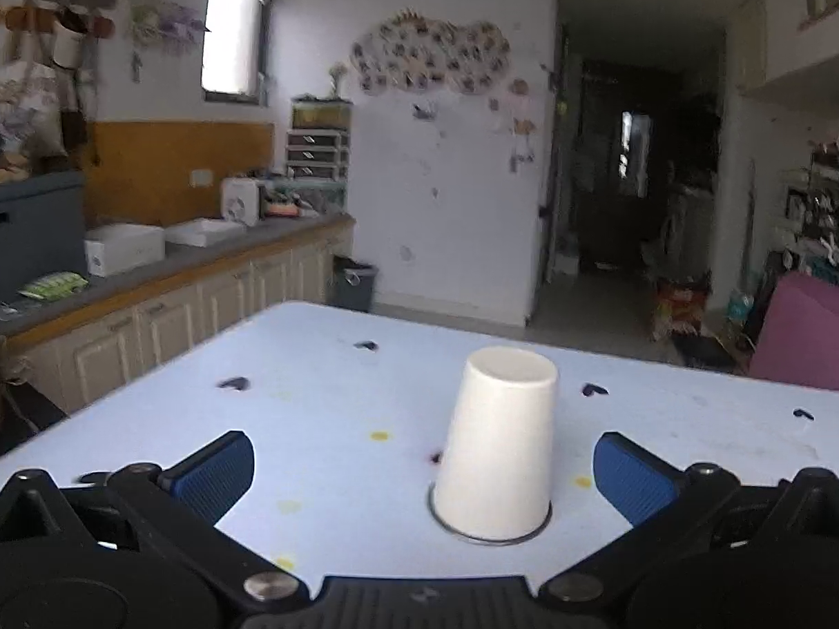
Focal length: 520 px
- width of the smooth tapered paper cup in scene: 64 mm.
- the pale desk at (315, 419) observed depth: 411 mm.
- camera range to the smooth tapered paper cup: 278 mm.
